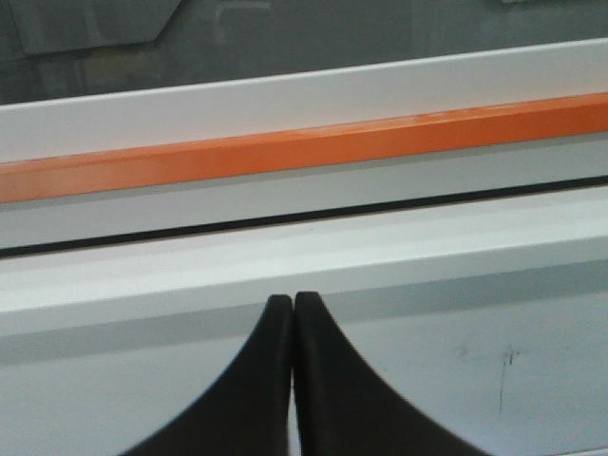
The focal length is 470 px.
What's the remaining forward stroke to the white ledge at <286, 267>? Roughly 16.5 cm.
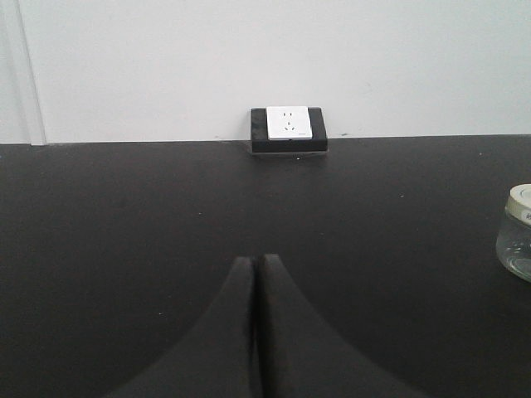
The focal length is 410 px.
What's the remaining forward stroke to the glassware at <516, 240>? Roughly 24.3 cm.
